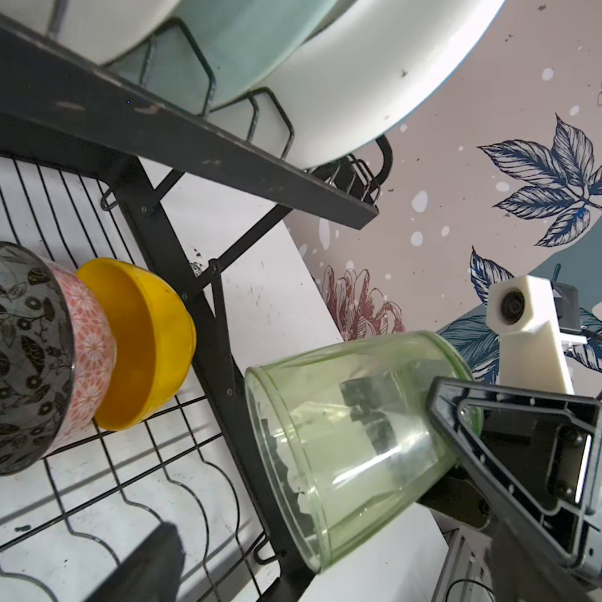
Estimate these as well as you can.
With the camera turning rightward, would whatever is at the centre of the current view leave the shot later or earlier than the yellow bowl at column 149, row 319? Answer: later
Which direction, left or right, would you tug the yellow bowl at column 149, row 319 to get it nearer the middle of the image? Answer: right
